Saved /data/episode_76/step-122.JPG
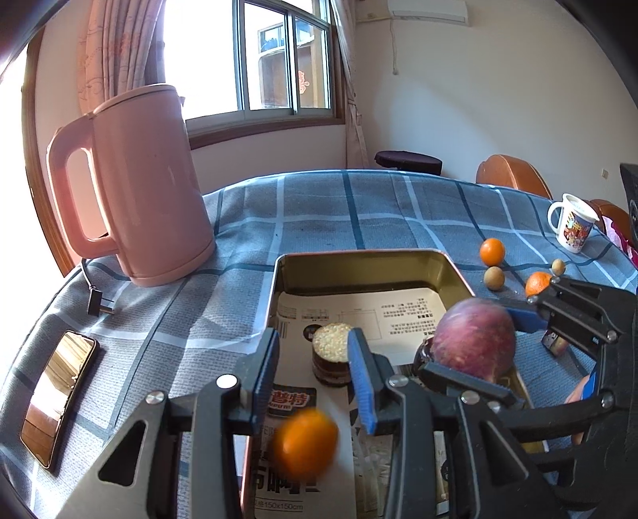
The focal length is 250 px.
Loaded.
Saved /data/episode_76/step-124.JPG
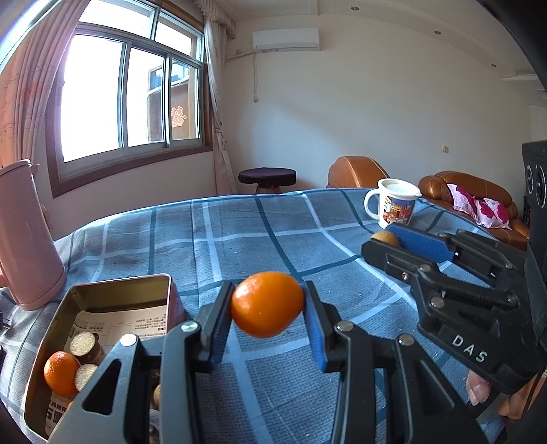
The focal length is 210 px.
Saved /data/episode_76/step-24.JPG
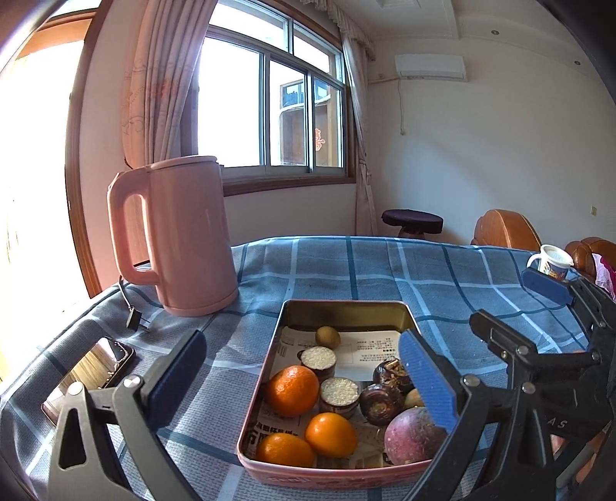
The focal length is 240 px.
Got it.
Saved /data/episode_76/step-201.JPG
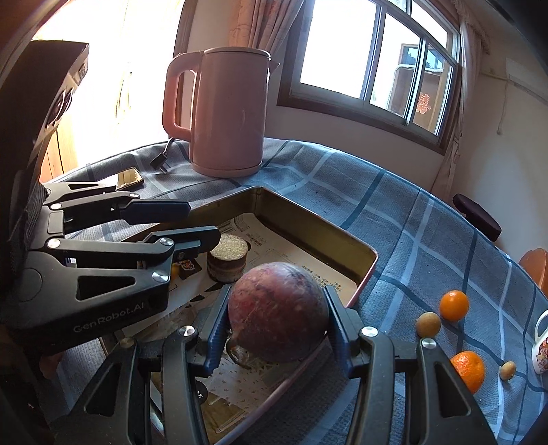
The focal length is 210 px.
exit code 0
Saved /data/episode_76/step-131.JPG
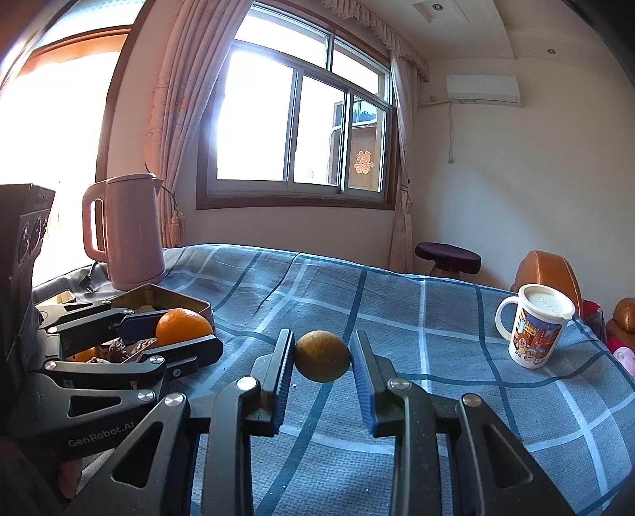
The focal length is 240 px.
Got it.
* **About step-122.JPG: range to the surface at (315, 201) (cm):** 34.4
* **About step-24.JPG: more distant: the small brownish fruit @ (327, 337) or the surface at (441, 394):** small brownish fruit @ (327, 337)
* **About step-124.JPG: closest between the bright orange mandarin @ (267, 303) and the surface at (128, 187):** bright orange mandarin @ (267, 303)
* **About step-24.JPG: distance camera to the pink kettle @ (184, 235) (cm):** 29.3
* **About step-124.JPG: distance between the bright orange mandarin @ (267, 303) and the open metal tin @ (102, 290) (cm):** 21.7
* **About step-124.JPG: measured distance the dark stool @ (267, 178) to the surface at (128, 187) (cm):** 128.0
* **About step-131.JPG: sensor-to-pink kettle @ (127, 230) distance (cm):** 36.0
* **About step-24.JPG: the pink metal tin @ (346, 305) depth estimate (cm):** 27.4
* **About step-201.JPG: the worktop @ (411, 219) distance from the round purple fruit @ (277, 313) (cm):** 29.5
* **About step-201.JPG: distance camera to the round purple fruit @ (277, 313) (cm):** 7.8
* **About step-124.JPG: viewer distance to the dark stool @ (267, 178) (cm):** 198.9
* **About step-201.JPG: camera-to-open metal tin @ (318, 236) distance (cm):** 20.4
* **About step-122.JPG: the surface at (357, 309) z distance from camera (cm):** 20.9
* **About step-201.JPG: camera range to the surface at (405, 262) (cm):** 22.1
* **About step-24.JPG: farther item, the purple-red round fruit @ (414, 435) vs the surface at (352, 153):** surface at (352, 153)
